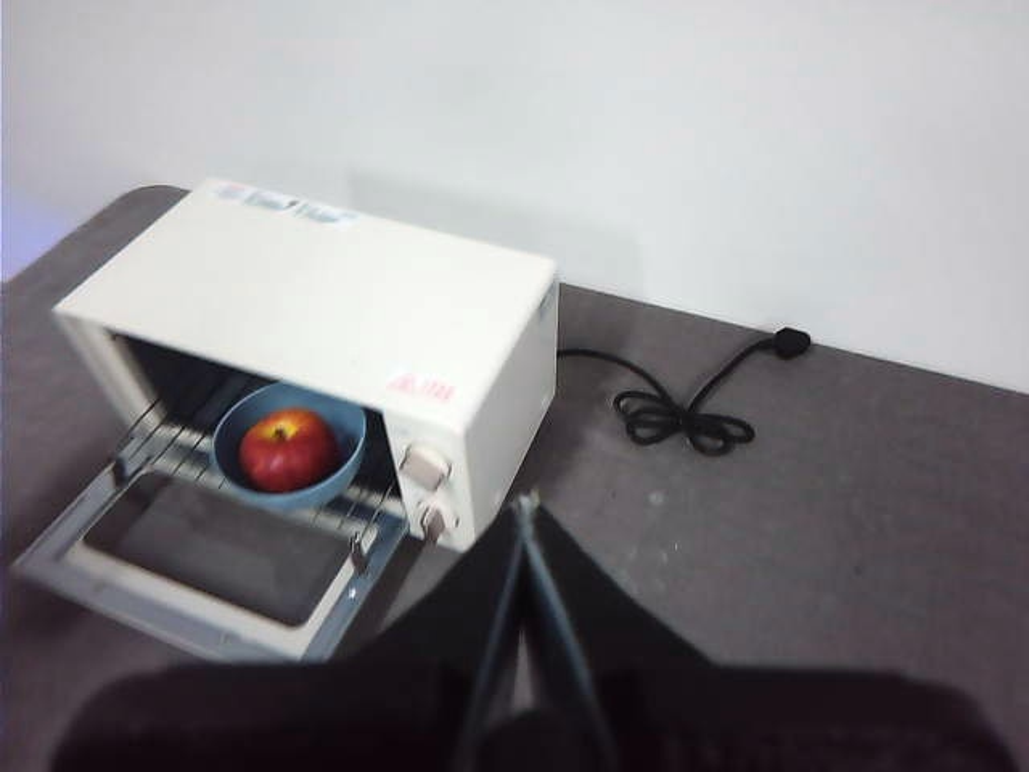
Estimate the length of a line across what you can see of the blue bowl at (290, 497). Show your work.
Physical span ~ 12.4 cm
Opposite edges: (215, 428), (357, 469)
Apparent span = sqrt((357 - 215)**2 + (469 - 428)**2) = 148 px
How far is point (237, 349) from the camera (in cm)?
54.2
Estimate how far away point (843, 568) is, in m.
0.650
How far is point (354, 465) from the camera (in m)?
0.564
